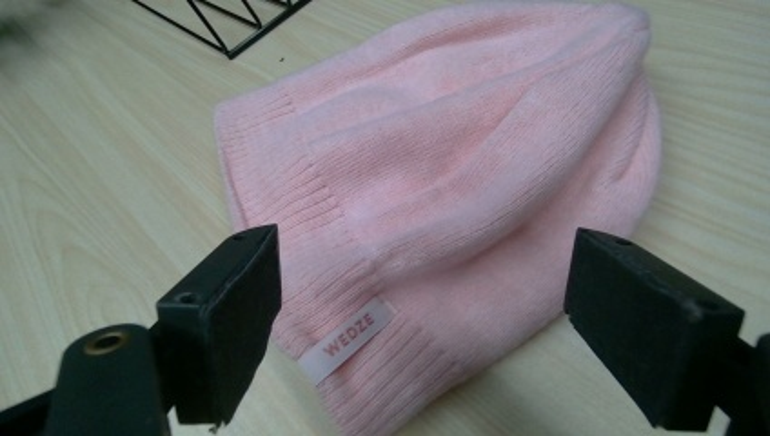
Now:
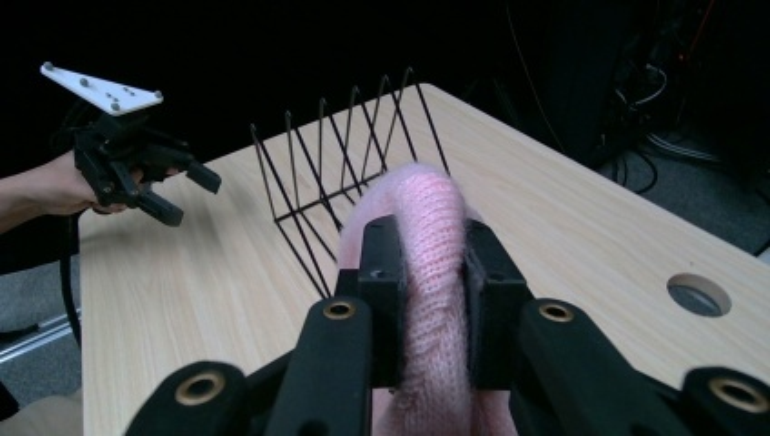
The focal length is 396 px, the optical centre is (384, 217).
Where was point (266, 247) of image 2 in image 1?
[122, 20]
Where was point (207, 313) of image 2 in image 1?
[60, 96]
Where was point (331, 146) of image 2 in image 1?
out of view
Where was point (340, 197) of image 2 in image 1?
out of view
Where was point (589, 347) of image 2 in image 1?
on the gripper
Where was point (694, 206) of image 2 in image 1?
out of view
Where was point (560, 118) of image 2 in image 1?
out of view
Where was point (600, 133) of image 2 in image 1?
out of view
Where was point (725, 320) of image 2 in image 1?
out of view
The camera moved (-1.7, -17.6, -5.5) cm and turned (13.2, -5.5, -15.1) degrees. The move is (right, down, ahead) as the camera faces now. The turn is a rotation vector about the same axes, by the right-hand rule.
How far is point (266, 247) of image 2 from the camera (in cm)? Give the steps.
In image 1: (122, 20)
Lens distortion: small
Without the rotation = (122, 20) rotated by (-13.2, 5.5, 15.1) degrees = (234, 83)
Shift in y = 83 - 247 = -164 px
Pixels from centre = 83 - 217 = -134 px
Depth = (focal length · move down - pixels from centre · move ahead) / shift = (396 · (-17.6) - (-134) · (-5.5)) / (-164) = (-6969.6 - 737) / (-164) = -7706.6 / (-164) = 47.0 cm
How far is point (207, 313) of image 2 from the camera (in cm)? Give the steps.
In image 1: (60, 96)
Lens distortion: small
Without the rotation = (60, 96) rotated by (-13.2, 5.5, 15.1) degrees = (161, 129)
Shift in y = 129 - 313 = -184 px
Pixels from centre = 129 - 217 = -88 px
Depth = (focal length · move down - pixels from centre · move ahead) / shift = (396 · (-17.6) - (-88) · (-5.5)) / (-184) = (-6969.6 - 484) / (-184) = -7453.6 / (-184) = 40.5 cm
